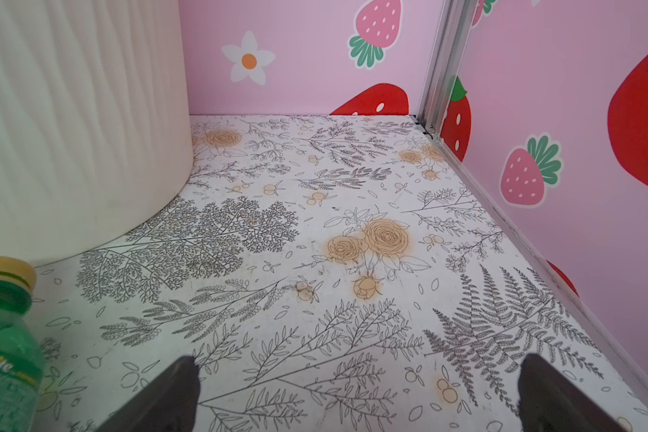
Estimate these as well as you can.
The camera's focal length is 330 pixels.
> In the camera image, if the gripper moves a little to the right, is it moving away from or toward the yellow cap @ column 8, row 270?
away from
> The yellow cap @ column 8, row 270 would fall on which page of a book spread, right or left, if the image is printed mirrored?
right
